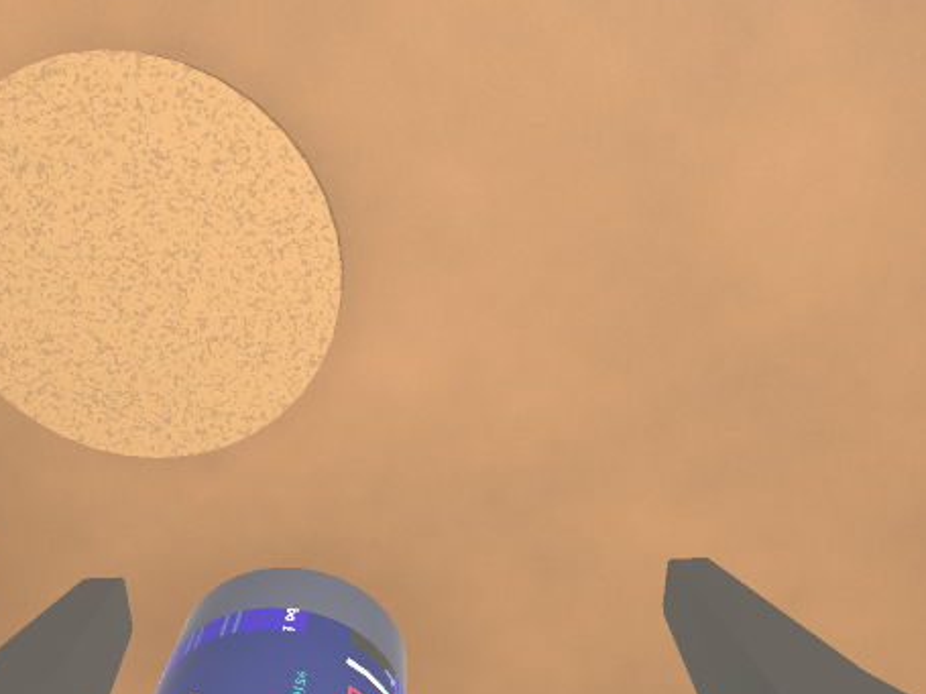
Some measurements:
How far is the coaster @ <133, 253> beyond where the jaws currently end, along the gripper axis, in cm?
5.3 cm
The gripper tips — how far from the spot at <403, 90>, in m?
0.096 m
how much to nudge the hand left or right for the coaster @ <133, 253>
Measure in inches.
2.2 in to the left
